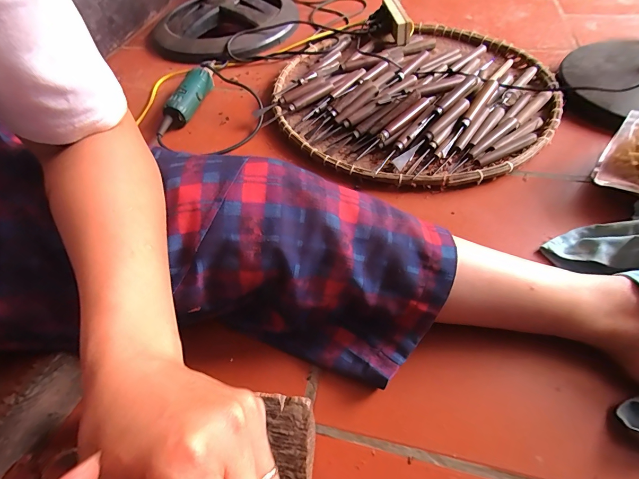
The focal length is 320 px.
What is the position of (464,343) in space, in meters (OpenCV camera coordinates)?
(0.160, 0.115, 0.355)

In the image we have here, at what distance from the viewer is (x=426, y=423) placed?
0.324 m

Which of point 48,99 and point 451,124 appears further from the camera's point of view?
point 451,124

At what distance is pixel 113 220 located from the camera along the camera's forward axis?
21.7cm

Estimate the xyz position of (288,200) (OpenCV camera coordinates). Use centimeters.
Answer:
(-2.7, -3.5, 28.6)

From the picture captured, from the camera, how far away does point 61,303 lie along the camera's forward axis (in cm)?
27.9

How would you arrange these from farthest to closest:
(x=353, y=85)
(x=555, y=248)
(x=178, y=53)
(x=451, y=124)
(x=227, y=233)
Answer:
(x=178, y=53) > (x=353, y=85) > (x=451, y=124) > (x=555, y=248) > (x=227, y=233)

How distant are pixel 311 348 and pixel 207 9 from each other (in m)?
0.918

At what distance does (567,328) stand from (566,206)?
0.232 m

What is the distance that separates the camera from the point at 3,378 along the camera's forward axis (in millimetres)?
307

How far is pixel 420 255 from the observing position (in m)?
0.310

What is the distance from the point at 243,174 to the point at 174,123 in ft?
1.463

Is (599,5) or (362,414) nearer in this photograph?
(362,414)

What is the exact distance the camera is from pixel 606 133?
53.2 centimetres

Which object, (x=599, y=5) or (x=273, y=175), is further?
(x=599, y=5)

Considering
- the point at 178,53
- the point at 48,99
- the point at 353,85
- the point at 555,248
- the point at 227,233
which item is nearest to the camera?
the point at 48,99

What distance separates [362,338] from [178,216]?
0.230 metres

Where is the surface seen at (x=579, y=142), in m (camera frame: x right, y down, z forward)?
(0.430, -0.161, 0.533)

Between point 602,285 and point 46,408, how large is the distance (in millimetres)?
570

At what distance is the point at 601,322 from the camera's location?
0.313 m

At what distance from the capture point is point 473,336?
0.357 metres

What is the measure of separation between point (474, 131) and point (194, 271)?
1.652 ft

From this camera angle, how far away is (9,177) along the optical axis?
269 mm
